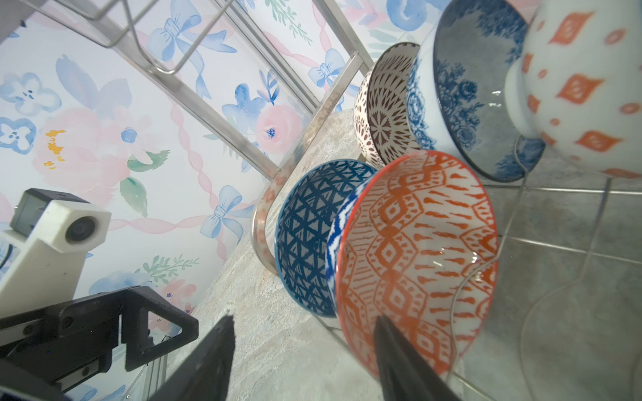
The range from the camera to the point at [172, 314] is 0.200 m.
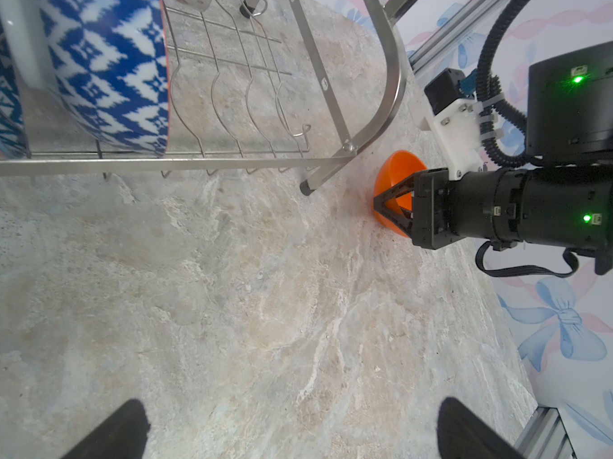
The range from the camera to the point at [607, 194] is 0.199 m.
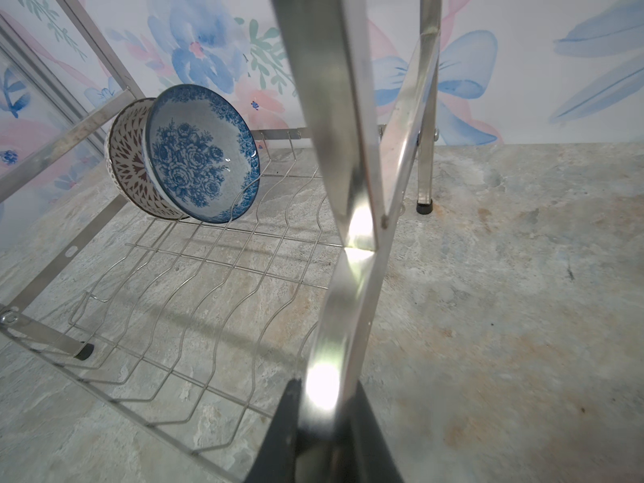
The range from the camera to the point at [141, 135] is 0.236 m.
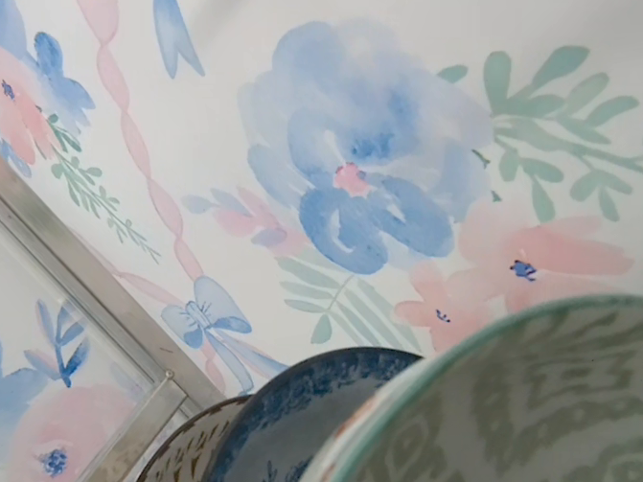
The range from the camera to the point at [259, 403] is 0.159 m.
